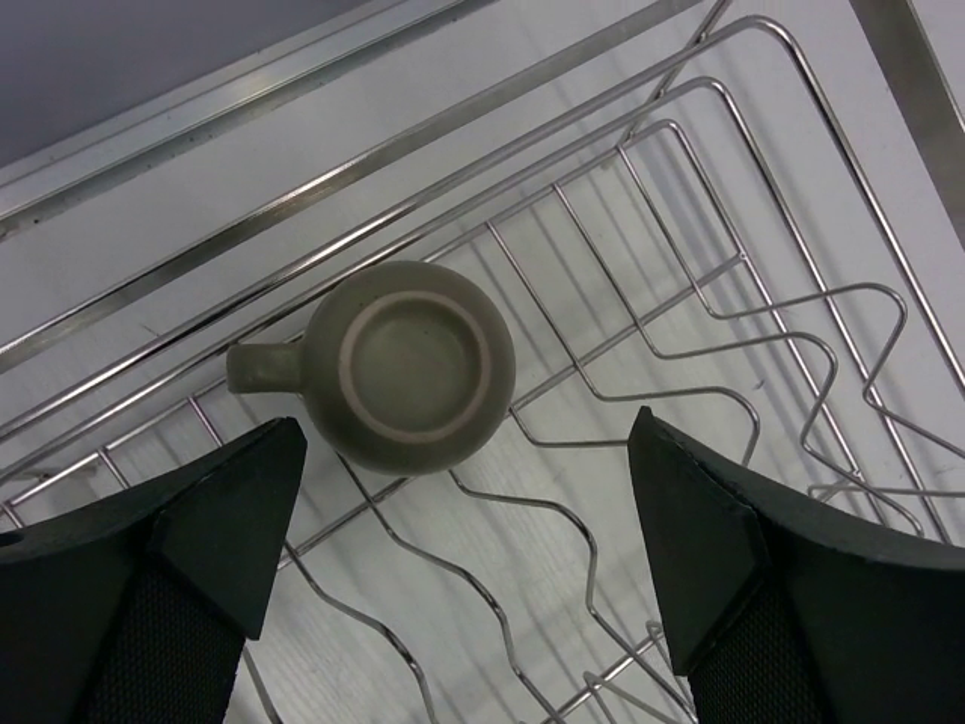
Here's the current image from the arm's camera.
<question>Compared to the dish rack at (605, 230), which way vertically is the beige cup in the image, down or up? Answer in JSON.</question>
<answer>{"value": "down"}</answer>
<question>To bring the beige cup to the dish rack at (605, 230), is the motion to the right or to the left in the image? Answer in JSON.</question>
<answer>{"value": "right"}</answer>
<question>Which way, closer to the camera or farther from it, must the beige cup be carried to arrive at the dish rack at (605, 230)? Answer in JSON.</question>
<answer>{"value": "farther"}</answer>
